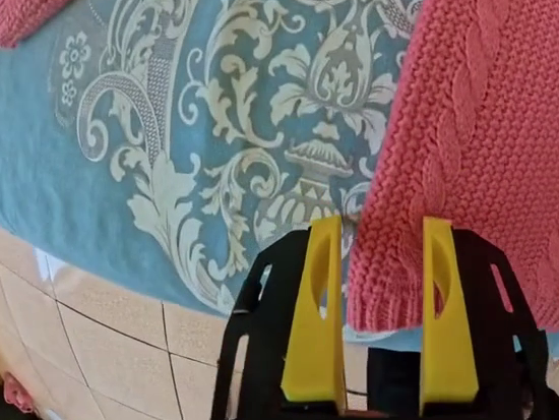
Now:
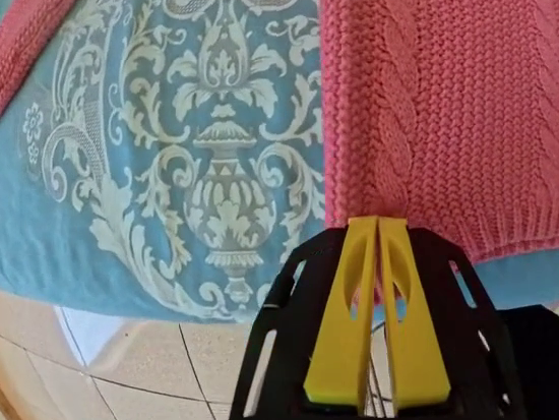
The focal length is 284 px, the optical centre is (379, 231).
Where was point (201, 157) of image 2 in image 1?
[289, 171]
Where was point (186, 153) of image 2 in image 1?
[273, 162]
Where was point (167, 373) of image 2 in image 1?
[136, 317]
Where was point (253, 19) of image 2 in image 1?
[385, 40]
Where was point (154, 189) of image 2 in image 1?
[225, 189]
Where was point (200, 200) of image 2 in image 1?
[276, 215]
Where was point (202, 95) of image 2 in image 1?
[307, 104]
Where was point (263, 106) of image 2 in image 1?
[370, 140]
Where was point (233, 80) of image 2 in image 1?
[346, 102]
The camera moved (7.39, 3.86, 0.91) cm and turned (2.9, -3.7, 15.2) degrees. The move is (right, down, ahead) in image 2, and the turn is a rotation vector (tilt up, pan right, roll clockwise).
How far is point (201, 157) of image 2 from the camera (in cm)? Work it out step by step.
Match in image 1: (289, 171)
Lens distortion: too large to triangulate
Depth ≈ 17.9 cm
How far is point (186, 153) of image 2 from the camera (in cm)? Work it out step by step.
Match in image 1: (273, 162)
Lens distortion: too large to triangulate
Depth ≈ 17.5 cm
